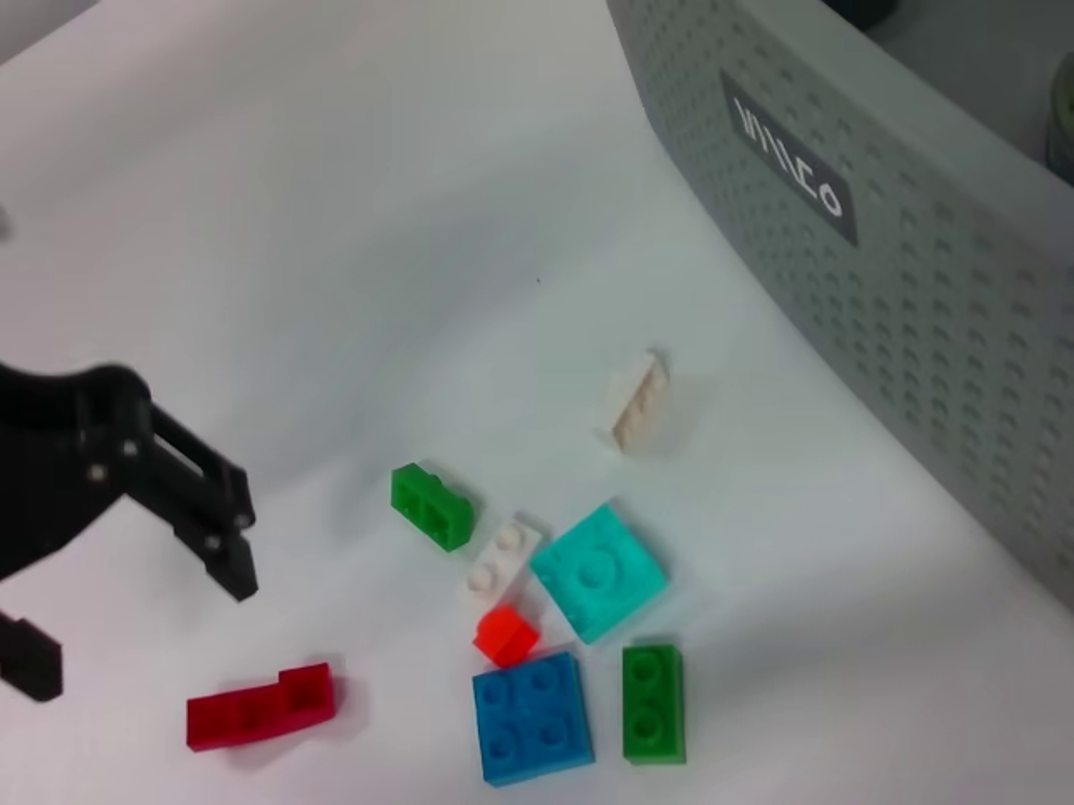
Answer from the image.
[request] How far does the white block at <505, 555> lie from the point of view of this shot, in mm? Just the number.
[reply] 325
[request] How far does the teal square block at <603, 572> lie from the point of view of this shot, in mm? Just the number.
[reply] 312
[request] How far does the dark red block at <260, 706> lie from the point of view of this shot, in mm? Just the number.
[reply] 326
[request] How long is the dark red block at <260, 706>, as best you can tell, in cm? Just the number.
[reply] 4.9
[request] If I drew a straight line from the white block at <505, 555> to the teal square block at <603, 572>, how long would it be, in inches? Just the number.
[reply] 1.3
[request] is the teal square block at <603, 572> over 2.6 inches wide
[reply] no
